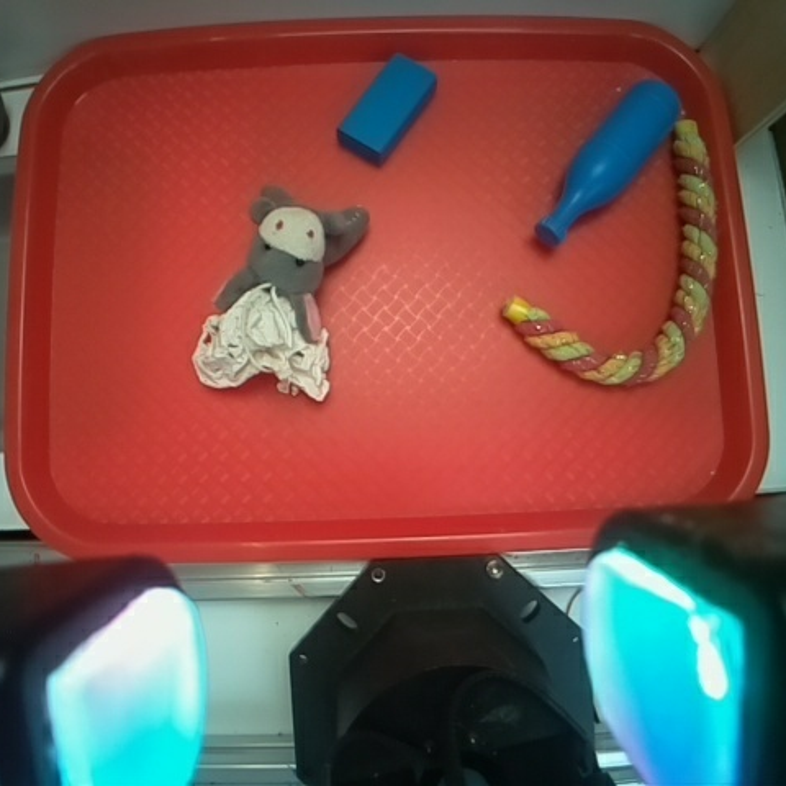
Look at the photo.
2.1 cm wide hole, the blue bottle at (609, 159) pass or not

No

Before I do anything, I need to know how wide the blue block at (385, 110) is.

Maybe 3.1 cm.

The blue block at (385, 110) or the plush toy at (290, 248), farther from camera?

The blue block is further.

